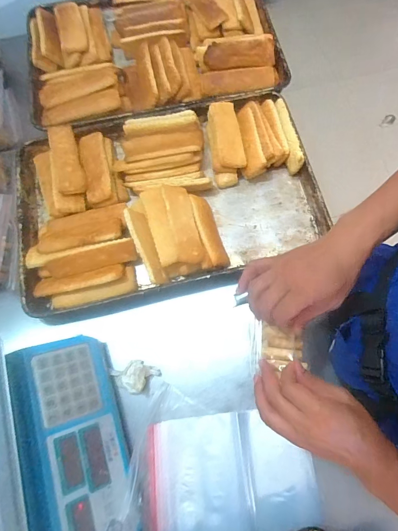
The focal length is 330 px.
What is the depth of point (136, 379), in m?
0.565
